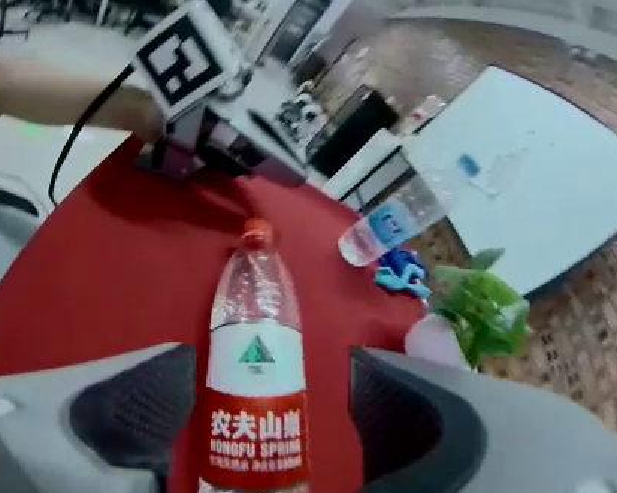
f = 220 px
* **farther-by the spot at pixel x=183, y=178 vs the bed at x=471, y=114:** Bed not found
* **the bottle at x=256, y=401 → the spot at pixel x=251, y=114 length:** 9.7 inches
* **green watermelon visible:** N
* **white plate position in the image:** White plate not visible
